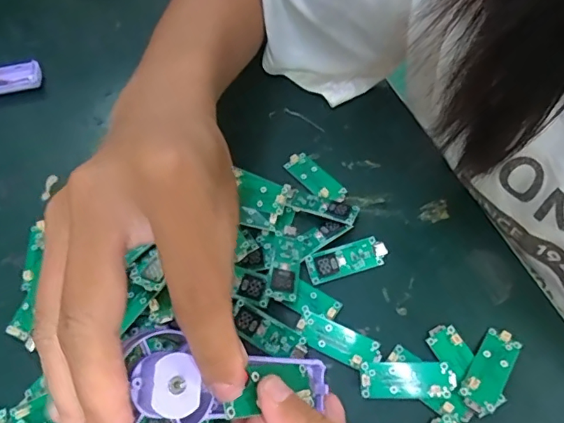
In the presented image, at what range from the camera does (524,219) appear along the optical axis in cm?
30.3

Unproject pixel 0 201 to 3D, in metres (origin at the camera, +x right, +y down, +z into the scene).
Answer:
(-0.202, -0.007, 0.359)

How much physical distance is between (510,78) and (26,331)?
0.992ft

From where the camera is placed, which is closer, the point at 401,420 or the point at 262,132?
the point at 401,420

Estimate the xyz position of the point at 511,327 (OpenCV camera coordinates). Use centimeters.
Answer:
(13.7, 6.9, 29.8)

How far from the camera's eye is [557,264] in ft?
1.02

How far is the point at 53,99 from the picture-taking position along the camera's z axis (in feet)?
1.36

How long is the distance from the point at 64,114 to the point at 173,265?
0.986 feet

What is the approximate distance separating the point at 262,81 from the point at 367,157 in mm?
109

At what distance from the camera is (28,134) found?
0.39 meters

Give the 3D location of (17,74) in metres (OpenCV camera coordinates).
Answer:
(-0.217, -0.112, 0.410)

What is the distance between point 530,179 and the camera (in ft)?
0.93

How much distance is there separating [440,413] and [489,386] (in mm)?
31

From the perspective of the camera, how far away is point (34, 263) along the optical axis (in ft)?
1.06

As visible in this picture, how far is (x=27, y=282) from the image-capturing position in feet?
1.04

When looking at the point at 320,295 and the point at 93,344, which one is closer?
the point at 93,344

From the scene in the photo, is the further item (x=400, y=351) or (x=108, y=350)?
(x=400, y=351)

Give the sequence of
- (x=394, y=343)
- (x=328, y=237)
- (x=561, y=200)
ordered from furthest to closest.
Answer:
1. (x=328, y=237)
2. (x=394, y=343)
3. (x=561, y=200)

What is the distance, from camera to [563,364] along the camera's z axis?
0.28 m

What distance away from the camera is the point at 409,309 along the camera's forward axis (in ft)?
1.01

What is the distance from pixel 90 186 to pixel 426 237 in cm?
23.3

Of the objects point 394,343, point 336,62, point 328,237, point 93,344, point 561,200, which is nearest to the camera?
point 93,344

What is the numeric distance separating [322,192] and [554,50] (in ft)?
0.54
